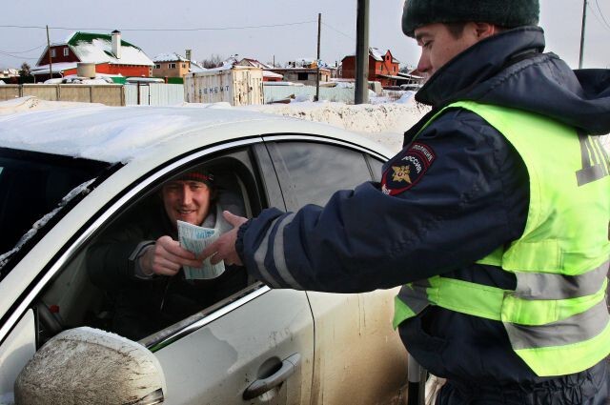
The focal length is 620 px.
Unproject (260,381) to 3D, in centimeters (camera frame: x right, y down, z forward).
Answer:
(-13, 53, 183)

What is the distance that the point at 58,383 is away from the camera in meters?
1.28

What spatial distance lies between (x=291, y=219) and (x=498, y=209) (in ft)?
1.54

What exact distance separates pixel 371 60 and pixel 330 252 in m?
68.6

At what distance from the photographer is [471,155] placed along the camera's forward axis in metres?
1.29

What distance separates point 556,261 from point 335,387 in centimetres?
106

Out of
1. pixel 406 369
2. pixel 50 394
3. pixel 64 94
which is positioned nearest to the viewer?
pixel 50 394

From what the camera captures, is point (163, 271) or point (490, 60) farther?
point (163, 271)

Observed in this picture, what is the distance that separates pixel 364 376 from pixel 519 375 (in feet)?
3.32

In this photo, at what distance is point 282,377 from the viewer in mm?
1901

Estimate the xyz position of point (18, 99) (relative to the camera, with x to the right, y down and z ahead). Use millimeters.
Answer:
(-4545, -1634, 9766)

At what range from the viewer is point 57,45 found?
58219 millimetres

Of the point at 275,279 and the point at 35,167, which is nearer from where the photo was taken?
the point at 275,279

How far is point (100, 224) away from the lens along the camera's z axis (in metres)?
1.62

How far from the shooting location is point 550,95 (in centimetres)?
136

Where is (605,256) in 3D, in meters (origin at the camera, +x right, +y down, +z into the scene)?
(0.75, 0.14, 1.54)

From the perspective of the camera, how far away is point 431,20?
4.88 ft

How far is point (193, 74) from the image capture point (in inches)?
990

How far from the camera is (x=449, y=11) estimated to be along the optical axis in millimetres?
1453

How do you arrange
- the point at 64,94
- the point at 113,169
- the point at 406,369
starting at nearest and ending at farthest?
the point at 113,169
the point at 406,369
the point at 64,94

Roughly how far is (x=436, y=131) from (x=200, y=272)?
857mm

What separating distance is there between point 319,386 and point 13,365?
3.36ft

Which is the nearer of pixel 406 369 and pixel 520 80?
pixel 520 80
